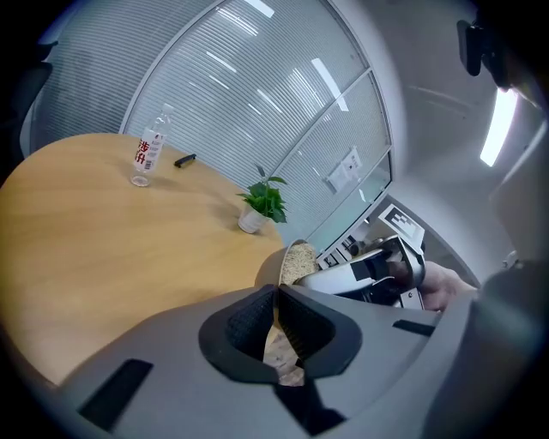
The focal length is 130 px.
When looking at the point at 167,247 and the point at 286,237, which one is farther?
the point at 286,237

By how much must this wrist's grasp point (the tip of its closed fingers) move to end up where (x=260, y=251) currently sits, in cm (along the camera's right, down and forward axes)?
(-5.8, 5.7, 32.4)

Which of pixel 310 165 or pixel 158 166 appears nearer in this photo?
pixel 158 166

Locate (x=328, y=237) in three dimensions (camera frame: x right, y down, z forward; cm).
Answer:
(73.7, 25.7, 171.8)

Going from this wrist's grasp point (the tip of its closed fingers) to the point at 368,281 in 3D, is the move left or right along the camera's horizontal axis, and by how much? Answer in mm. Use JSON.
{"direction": "right", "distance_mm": 86}

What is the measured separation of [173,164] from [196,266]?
1.707 ft

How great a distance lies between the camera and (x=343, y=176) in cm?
119.5

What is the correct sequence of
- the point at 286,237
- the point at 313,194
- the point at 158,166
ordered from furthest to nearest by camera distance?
1. the point at 286,237
2. the point at 313,194
3. the point at 158,166

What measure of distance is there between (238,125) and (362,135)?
115.1 centimetres

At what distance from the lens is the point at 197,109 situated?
1.926ft

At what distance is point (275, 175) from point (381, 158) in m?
1.338

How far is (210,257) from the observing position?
0.931ft

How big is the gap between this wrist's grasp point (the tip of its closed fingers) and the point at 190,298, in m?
0.195

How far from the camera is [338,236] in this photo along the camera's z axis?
5.785 feet

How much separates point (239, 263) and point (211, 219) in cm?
17.5

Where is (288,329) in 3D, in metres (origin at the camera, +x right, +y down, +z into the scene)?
(0.011, 0.089, 0.085)

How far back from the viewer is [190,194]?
0.415 meters

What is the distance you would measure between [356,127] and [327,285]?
4.702ft

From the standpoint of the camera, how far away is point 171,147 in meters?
0.603

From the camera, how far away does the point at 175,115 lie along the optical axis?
1.806 ft

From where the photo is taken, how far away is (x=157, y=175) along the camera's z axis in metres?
0.351

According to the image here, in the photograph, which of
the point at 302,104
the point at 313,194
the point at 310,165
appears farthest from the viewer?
the point at 313,194

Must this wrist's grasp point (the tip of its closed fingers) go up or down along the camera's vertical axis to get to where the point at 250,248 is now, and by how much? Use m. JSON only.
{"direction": "down", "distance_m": 0.041}

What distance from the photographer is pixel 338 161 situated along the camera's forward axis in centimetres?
110.4

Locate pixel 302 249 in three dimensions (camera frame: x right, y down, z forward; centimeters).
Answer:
(3.2, 3.6, 15.0)

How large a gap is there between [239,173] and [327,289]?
3.165ft

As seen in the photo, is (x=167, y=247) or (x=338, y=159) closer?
(x=167, y=247)
